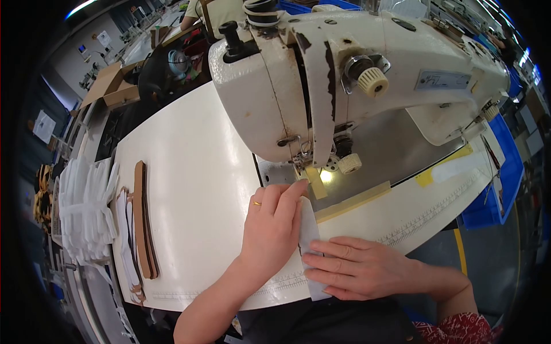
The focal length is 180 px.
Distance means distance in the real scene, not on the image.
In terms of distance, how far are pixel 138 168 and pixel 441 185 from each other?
681 mm

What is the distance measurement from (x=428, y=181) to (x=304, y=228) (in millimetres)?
240

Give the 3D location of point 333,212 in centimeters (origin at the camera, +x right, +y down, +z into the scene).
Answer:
(6.7, 5.9, 25.7)

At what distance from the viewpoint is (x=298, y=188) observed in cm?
21.9

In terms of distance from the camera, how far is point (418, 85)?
0.098 metres

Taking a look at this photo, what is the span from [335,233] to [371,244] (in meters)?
0.058

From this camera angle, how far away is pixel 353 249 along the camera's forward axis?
8.14 inches

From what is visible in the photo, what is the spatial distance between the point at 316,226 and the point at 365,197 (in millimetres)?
90

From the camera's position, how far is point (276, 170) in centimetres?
29.1

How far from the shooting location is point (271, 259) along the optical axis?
7.47 inches

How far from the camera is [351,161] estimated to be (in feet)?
0.461

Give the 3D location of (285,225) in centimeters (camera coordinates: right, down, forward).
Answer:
(-0.4, 5.9, 19.5)

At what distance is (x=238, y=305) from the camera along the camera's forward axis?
0.194m

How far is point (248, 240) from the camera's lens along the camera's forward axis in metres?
0.211

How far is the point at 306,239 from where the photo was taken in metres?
0.245

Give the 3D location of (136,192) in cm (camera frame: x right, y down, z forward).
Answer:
(-37.5, 4.7, 31.0)
